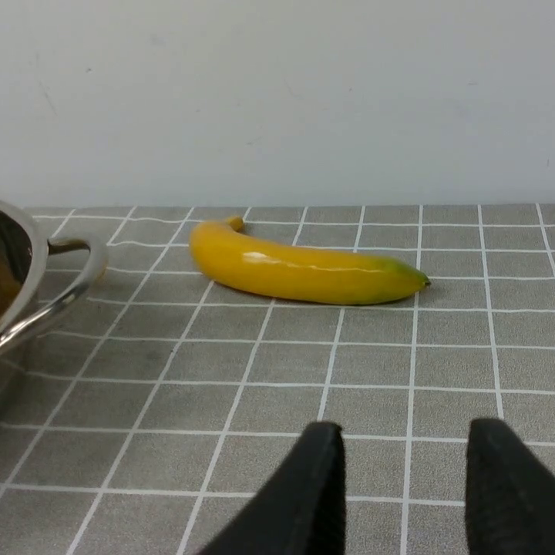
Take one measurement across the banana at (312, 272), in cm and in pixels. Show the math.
Actual size ≈ 16.2 cm
Edge pixels: (189, 240), (408, 298)
Apparent size = √((408 − 189)² + (298 − 240)²) = 227 px
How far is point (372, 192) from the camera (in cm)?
59.2
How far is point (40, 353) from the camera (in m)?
0.431
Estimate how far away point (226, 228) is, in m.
0.502
